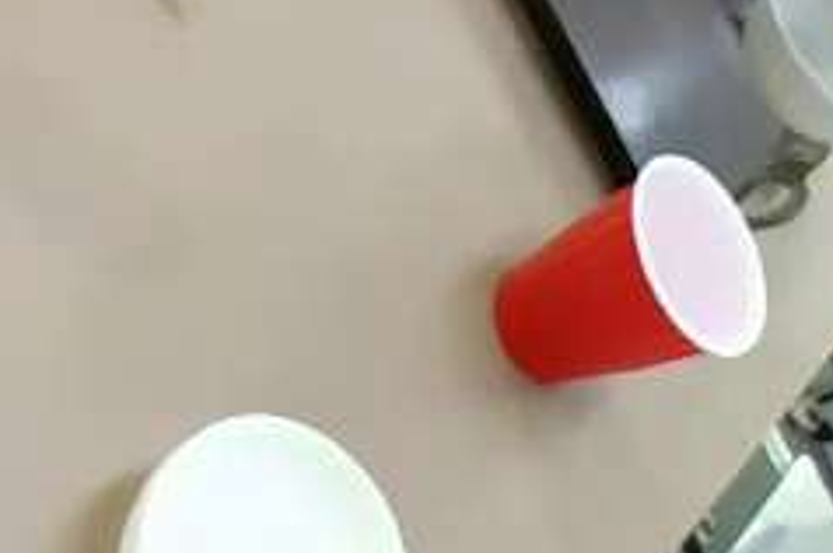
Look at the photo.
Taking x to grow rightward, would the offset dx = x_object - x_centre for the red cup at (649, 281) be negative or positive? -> positive
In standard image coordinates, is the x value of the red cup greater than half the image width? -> yes
